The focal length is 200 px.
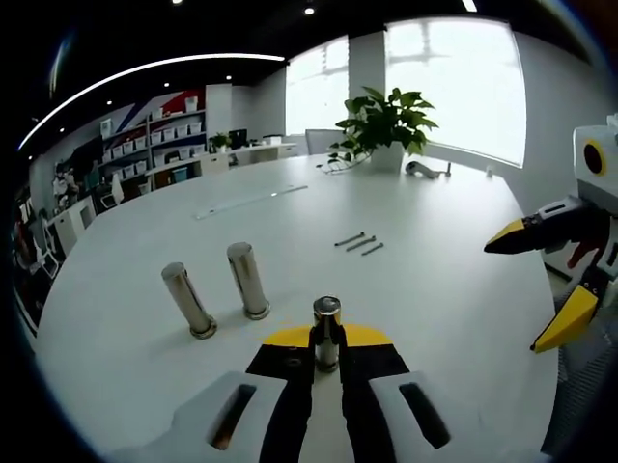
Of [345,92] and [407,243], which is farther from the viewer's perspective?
[345,92]

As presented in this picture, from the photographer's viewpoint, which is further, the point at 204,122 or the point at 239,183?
the point at 204,122

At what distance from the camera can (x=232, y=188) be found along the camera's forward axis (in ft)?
1.817

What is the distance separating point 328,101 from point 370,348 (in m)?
3.894

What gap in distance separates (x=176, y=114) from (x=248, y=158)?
229.6cm

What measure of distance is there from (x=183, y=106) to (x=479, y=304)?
5.973 m

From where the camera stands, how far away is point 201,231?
1.004 feet

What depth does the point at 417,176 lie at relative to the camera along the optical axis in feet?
2.420

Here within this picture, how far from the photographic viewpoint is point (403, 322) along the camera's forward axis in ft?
0.497

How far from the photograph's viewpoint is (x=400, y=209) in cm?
38.3

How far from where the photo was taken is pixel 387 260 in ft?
0.766

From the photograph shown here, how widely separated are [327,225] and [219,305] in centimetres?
20.4

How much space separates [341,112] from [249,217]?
11.102 ft

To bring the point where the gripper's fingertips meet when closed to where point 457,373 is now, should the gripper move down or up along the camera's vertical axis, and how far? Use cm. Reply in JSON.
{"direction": "down", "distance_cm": 4.3}

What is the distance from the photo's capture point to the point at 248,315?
0.159 m

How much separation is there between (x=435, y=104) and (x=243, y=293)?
106.51 inches

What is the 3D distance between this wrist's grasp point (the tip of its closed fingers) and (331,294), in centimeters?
7.1

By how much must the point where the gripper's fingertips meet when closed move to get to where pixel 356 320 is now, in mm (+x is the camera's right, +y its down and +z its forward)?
(26, 12, 42)

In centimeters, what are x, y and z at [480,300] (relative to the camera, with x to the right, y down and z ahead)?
(16.7, 6.8, 15.9)

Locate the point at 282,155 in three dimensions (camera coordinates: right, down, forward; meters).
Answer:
(-0.630, -1.303, 3.104)

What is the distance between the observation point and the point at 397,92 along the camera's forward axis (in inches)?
24.88

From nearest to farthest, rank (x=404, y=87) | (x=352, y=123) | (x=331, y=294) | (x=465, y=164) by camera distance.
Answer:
1. (x=331, y=294)
2. (x=352, y=123)
3. (x=465, y=164)
4. (x=404, y=87)

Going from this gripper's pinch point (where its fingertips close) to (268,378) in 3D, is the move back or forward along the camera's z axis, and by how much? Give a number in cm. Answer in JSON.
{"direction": "back", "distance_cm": 5.8}

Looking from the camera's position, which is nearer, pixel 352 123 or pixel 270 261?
pixel 270 261

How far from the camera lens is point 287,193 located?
1.594ft

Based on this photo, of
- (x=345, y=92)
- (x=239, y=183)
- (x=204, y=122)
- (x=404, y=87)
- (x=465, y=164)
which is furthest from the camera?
(x=204, y=122)

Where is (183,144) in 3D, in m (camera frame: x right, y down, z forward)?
(-3.325, -2.224, 3.764)
